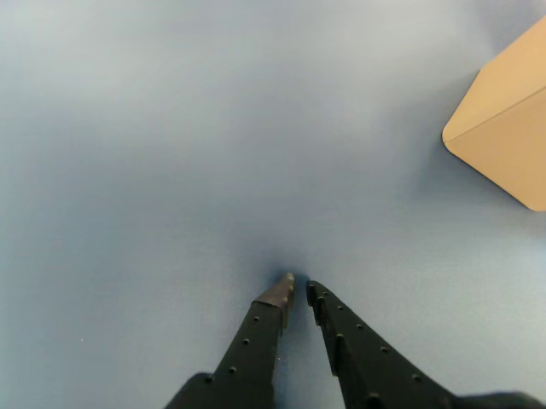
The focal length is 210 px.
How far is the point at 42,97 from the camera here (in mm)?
133

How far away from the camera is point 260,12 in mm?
139

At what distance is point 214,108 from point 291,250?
0.101m

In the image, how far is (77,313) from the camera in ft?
0.401

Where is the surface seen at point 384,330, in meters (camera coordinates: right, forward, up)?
(0.069, 0.123, -0.074)

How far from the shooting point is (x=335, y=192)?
0.129 m

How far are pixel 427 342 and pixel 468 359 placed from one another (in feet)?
0.093

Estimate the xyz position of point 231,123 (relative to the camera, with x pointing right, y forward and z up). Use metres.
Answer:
(-0.022, 0.132, 0.051)

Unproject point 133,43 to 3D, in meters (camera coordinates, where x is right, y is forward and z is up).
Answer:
(-0.089, 0.138, 0.107)

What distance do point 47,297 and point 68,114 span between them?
0.373ft

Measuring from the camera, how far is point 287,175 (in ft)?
0.424

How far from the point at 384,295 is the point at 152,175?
0.515 ft

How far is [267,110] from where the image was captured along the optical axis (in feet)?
0.437

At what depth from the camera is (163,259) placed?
0.409ft

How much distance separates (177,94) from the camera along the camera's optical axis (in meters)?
0.134

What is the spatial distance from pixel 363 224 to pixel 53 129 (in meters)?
0.203

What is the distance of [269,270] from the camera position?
0.411ft

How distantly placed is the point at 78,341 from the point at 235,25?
0.723 feet
